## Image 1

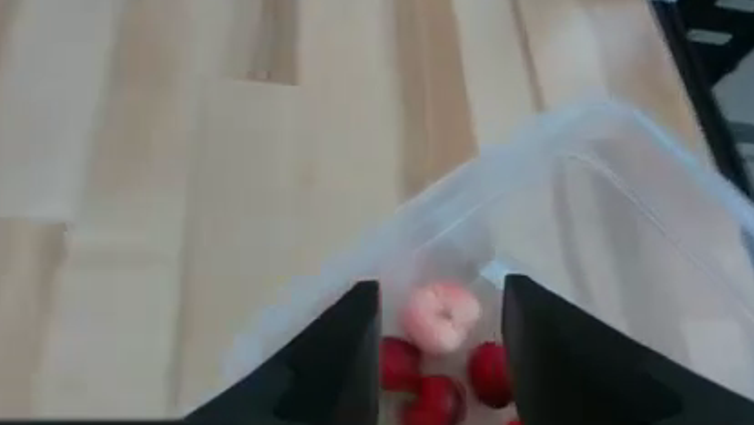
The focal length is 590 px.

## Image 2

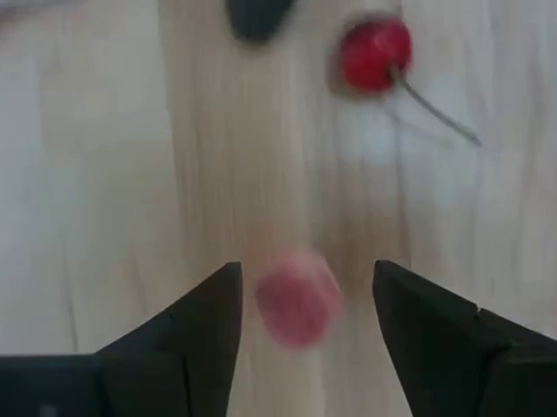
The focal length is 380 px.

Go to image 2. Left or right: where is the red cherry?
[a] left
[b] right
b
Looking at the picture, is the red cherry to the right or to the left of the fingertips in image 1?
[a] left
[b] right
b
